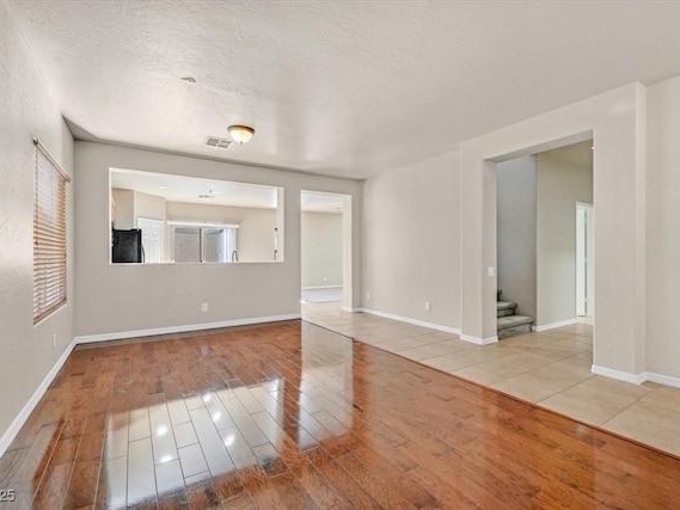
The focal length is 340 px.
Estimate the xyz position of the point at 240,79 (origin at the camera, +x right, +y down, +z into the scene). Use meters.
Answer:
(-0.86, -1.52, 2.88)

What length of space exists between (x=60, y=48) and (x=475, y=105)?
361cm

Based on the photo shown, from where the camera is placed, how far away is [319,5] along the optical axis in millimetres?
2058

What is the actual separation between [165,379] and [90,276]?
7.52 ft

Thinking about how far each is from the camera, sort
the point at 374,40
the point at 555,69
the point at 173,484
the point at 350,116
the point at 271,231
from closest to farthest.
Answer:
1. the point at 173,484
2. the point at 374,40
3. the point at 555,69
4. the point at 350,116
5. the point at 271,231

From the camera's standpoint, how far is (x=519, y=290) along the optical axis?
5449 mm

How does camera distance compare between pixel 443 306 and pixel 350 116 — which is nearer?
pixel 350 116

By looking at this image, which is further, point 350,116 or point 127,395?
point 350,116

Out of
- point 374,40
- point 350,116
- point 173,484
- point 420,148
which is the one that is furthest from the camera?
point 420,148

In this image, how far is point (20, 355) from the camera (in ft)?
7.55

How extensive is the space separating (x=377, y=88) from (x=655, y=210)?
2.81m

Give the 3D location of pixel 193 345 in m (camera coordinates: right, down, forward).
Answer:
(-1.94, 1.19, 4.35)

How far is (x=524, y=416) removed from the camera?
252 centimetres

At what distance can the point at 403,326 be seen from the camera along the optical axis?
556cm

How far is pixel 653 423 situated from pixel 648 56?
2751 mm

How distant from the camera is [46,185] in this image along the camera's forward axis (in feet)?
10.0

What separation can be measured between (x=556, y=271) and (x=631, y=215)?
252 centimetres

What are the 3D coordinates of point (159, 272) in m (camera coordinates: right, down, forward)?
(-2.70, 0.27, 4.93)

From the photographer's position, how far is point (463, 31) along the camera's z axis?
2.33 metres

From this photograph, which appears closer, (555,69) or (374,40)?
(374,40)

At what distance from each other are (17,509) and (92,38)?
112 inches

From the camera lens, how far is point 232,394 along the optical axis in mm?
2861

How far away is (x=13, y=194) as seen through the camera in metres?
2.21
